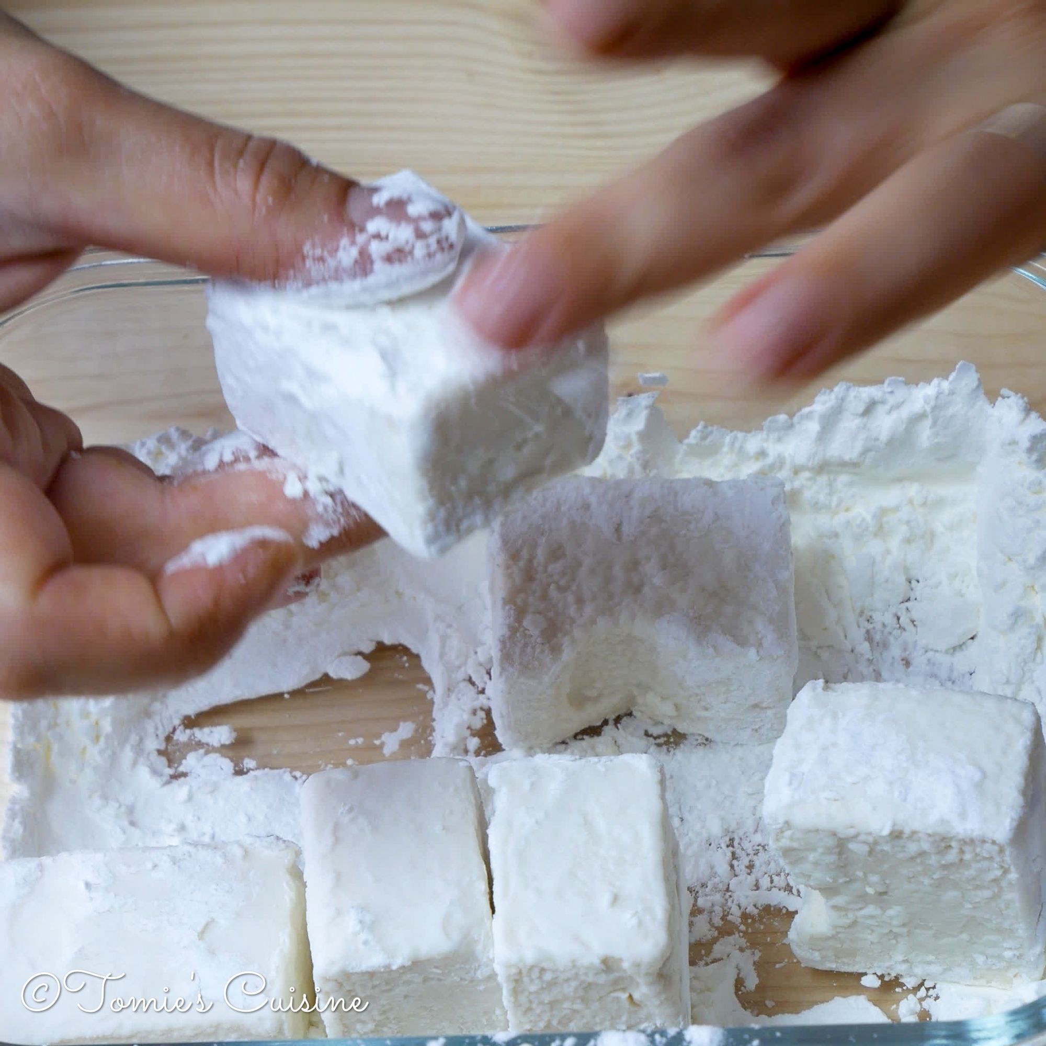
Query: Is it the white powdered cube near column 408, row 386 or the spot at column 230, row 890 that's closer to the camera?
A: the white powdered cube near column 408, row 386
B: the spot at column 230, row 890
Result: A: the white powdered cube near column 408, row 386
Query: Compute the norm of the vector from the spot at column 992, row 708 to the white powdered cube near column 408, row 386.
A: 0.102 metres
B: 0.025 metres
C: 0.040 metres
D: 0.064 metres
Result: A: 0.102 metres
Query: Tell me which of the spot at column 993, row 442 and the spot at column 622, row 11 sits nearer to the lens.
A: the spot at column 993, row 442
B: the spot at column 622, row 11
Result: B: the spot at column 622, row 11
